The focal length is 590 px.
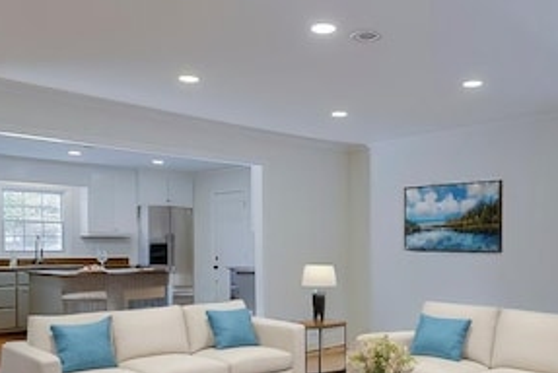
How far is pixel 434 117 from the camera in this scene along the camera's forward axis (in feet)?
18.8

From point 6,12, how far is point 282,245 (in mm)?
4053

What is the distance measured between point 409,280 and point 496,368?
2.74m

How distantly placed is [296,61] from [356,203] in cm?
367

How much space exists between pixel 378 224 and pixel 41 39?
4405 millimetres

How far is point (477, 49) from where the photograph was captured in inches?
146

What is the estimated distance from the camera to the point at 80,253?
30.8ft

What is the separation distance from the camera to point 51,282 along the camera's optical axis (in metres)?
7.52

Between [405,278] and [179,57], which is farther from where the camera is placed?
[405,278]

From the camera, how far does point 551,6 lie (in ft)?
9.90

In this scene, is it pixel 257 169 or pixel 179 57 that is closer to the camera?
pixel 179 57

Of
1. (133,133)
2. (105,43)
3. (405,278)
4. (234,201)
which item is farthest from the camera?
(234,201)

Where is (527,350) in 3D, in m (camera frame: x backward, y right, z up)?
(-3.77, 1.69, -1.11)

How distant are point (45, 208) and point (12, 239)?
2.21 feet

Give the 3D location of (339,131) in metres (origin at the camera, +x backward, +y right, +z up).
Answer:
(-6.45, 0.67, 0.57)

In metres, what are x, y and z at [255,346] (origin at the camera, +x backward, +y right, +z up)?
(-4.69, -0.18, -1.32)

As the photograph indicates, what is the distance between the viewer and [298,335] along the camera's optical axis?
4.68 metres

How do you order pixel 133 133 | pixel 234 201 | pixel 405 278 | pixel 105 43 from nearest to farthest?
pixel 105 43 < pixel 133 133 < pixel 405 278 < pixel 234 201

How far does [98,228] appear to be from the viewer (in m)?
9.45

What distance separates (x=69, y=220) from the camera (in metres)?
9.35

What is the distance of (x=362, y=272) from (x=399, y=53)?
3.95m

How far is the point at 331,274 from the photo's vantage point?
5.51m
